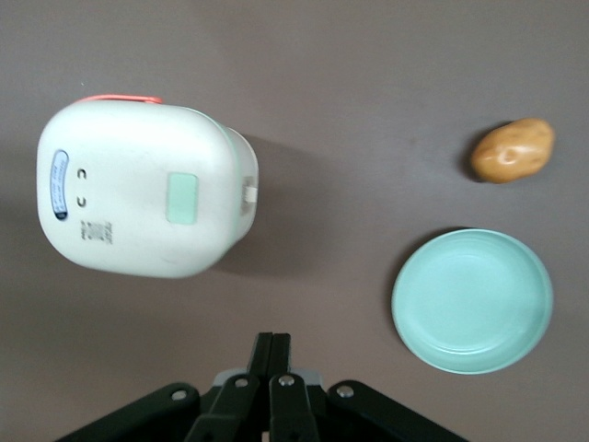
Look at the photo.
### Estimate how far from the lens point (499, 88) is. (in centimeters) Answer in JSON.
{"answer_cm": 44.5}

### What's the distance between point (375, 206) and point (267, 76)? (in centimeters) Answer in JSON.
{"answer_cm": 22.4}

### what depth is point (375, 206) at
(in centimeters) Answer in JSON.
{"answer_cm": 47.7}

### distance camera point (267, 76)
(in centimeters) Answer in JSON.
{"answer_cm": 46.5}

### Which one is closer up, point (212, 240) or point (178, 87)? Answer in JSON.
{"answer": "point (212, 240)"}

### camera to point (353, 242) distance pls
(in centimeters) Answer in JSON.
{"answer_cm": 48.5}

